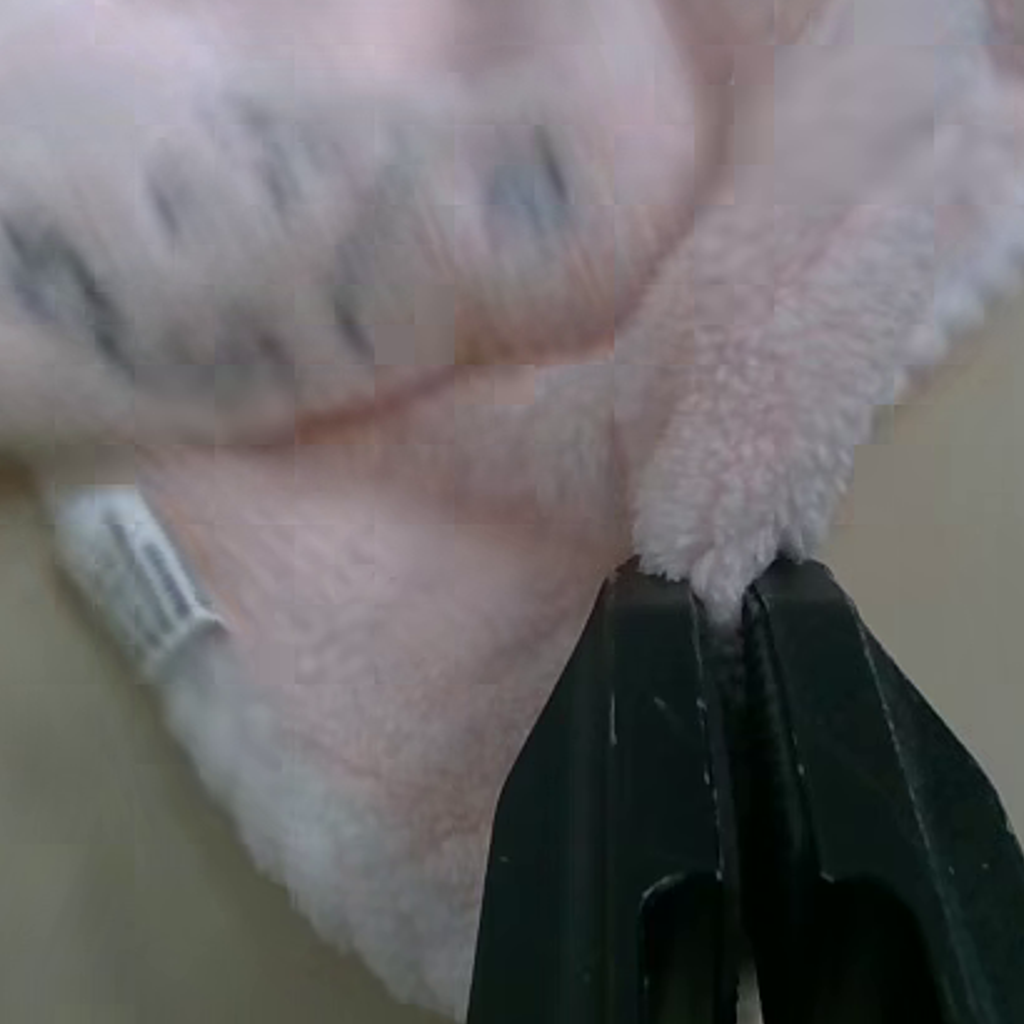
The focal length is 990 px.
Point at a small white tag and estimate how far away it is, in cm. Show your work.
Pixel: (133, 570)
Edges: (85, 602), (170, 545)
Size in pixels = sqrt((170 - 85)^2 + (602 - 545)^2) = 102 px
Real size ≈ 1.2 cm
Depth = focal length * real size / size in pixels = 990 * 1.2 / 102 = 11.6 cm
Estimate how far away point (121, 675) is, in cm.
10.4
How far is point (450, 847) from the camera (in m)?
0.09
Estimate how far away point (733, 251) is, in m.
0.10
